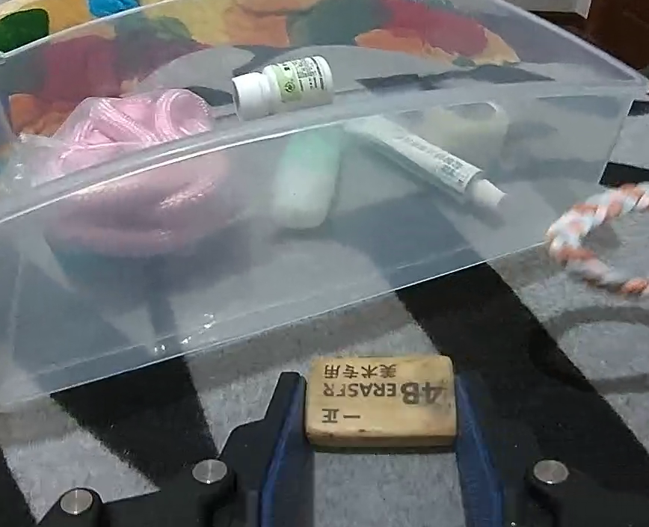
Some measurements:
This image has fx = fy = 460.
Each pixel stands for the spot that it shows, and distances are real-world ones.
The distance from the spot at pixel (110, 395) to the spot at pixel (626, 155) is 27 cm.
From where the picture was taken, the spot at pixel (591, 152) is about 14 cm away.
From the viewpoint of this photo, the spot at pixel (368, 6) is 23 cm away.
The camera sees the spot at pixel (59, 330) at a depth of 11 cm.
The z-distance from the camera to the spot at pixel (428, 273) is 15 cm.
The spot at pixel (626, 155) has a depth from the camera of 21 cm.
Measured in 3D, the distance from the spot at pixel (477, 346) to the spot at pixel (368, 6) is 19 cm.
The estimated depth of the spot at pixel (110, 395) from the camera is 13 cm.
